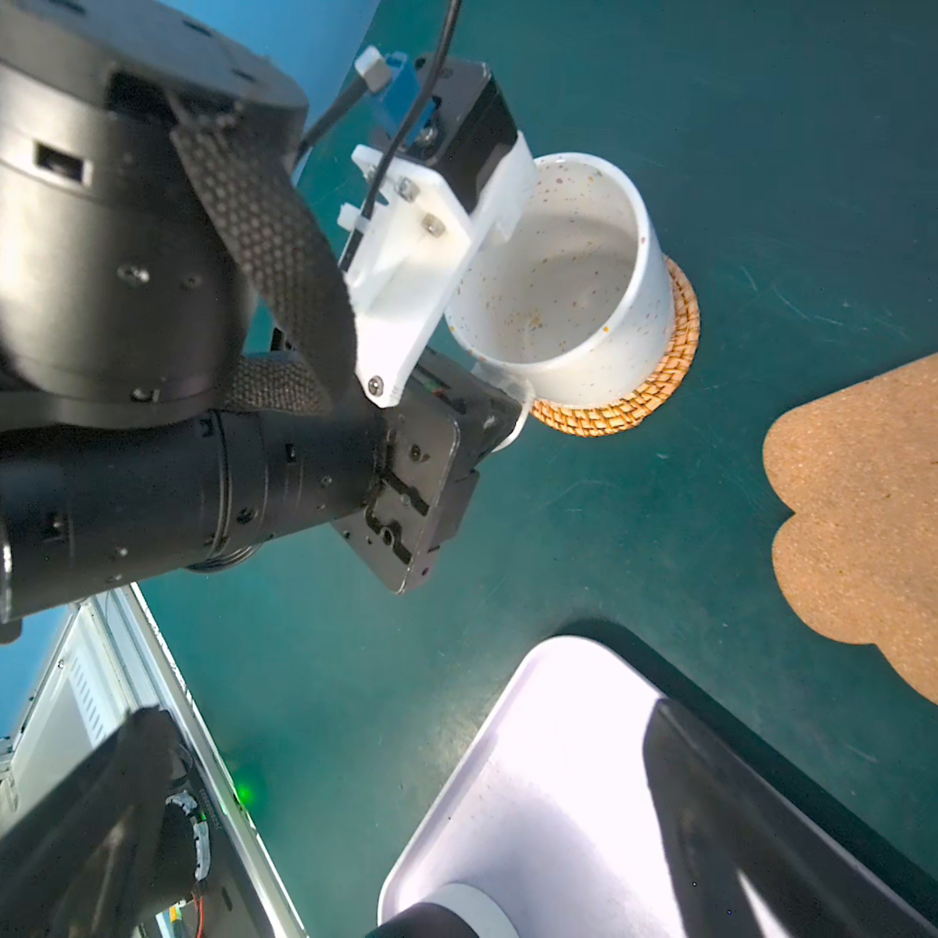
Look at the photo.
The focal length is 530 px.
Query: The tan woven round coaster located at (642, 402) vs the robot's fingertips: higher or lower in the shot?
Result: Higher.
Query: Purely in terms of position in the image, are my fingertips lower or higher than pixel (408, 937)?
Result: Higher.
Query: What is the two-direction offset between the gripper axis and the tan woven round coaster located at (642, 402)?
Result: 135 millimeters right; 24 millimeters down.
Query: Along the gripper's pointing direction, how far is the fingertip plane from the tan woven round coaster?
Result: 193 millimeters.
